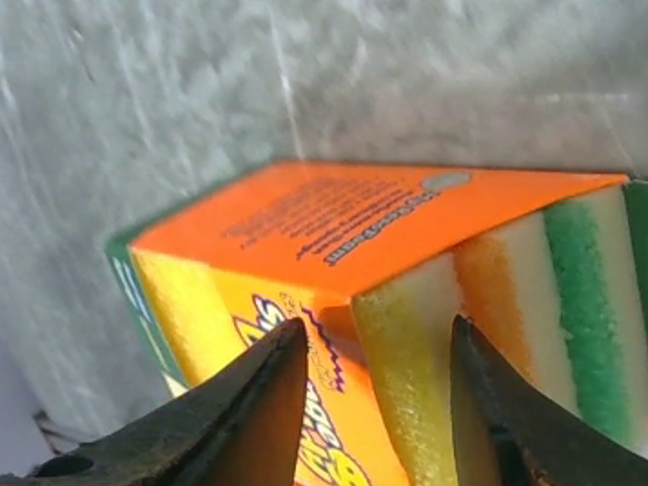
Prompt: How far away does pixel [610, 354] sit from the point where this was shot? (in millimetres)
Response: 167 mm

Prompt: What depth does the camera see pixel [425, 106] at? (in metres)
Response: 0.193 m

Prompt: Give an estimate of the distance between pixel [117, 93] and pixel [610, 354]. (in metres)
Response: 0.243 m

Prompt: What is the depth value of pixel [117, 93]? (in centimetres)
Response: 32.5 cm

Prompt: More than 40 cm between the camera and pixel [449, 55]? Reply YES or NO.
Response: NO

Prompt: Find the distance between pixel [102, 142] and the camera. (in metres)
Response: 0.361 m

